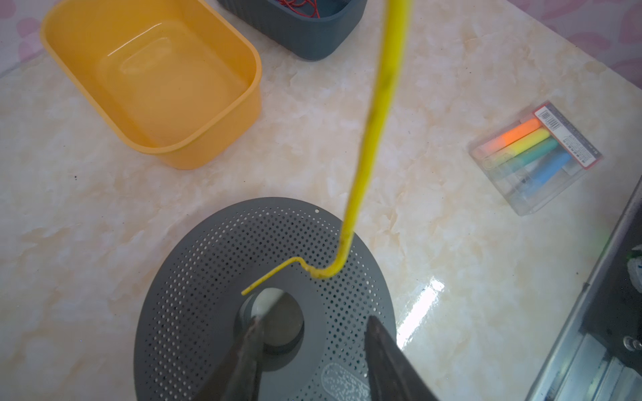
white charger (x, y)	No white charger in this image
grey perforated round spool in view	Yes
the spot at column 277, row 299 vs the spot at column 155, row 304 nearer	The spot at column 155, row 304
